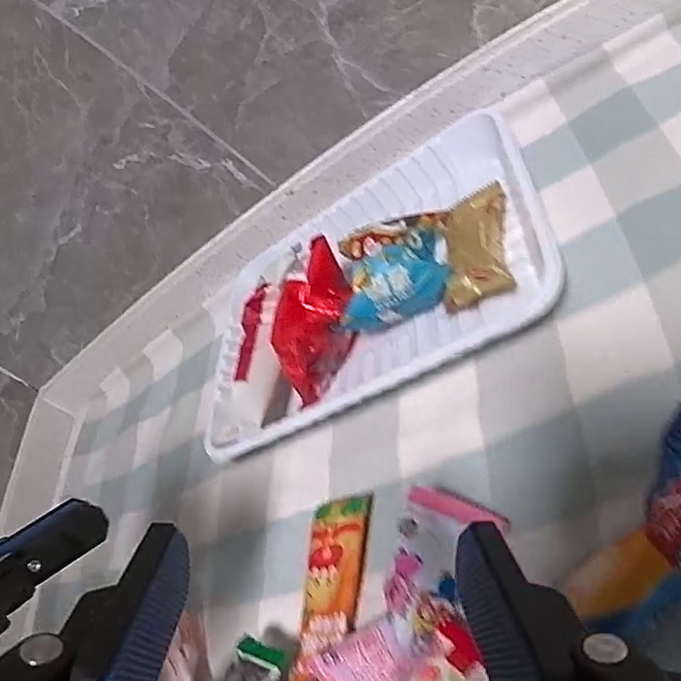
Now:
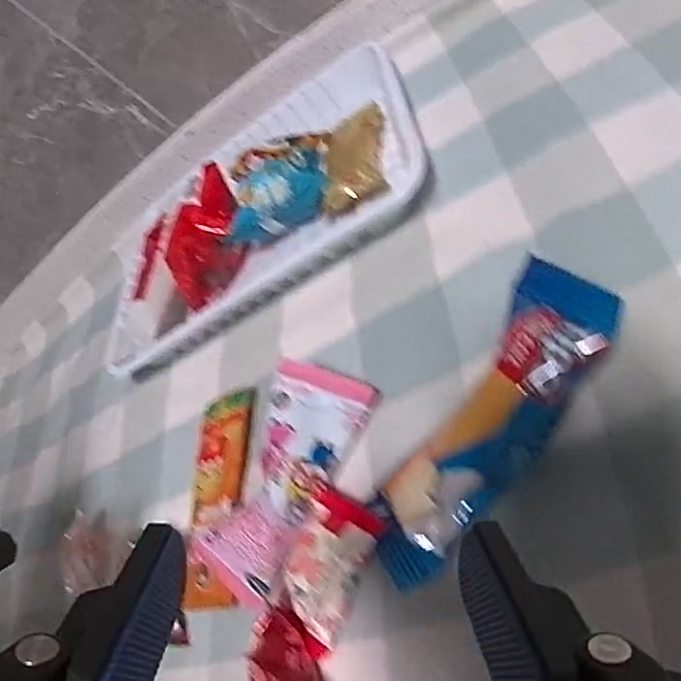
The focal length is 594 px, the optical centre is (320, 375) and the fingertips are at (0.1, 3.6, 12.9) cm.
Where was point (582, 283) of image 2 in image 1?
out of view
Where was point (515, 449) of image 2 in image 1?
[653, 613]
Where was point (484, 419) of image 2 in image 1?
[629, 588]
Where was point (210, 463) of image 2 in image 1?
[323, 571]
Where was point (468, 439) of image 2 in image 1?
[611, 606]
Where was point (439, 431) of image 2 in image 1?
[577, 582]
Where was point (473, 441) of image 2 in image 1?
[616, 609]
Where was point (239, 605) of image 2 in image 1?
out of view
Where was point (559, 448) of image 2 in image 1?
out of view
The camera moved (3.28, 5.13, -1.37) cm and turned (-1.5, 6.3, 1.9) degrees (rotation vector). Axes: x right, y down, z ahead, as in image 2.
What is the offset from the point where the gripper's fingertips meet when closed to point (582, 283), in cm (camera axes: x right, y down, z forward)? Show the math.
Same point in image 1: out of view, so can't triangulate
Depth ~ 19.8 cm
Right of the camera ~ 9.5 cm
Down from the camera ~ -3.3 cm
From the fingertips = (right, down, depth) - fingertips = (9.5, -3.3, 19.8) - (0.1, 3.6, 12.9) = (9.4, -6.9, 6.9) cm
Is that point where the fingertips would close? no
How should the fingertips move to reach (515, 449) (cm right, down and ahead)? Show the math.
Same point in image 1: (653, 613)
Lens distortion: too large to triangulate
Depth ~ 20.7 cm
Right of the camera ~ 7.1 cm
Down from the camera ~ 2.7 cm
From the fingertips = (right, down, depth) - fingertips = (7.1, 2.7, 20.7) - (0.1, 3.6, 12.9) = (7.0, -0.9, 7.8) cm
Is that point where the fingertips would close? no
